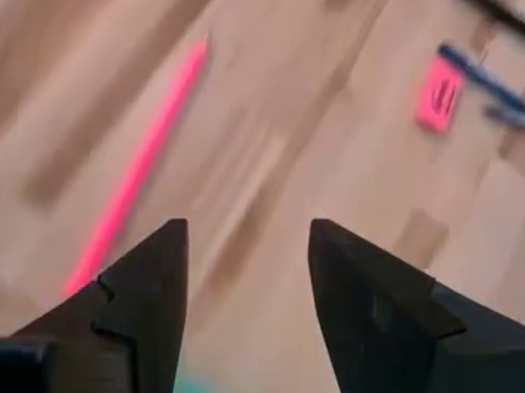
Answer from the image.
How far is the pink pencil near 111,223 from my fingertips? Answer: About 16.3 centimetres straight-line.
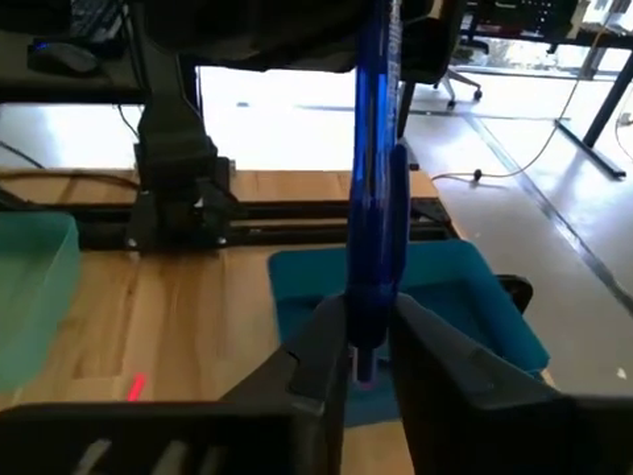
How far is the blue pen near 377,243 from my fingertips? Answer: About 2.0 centimetres straight-line.
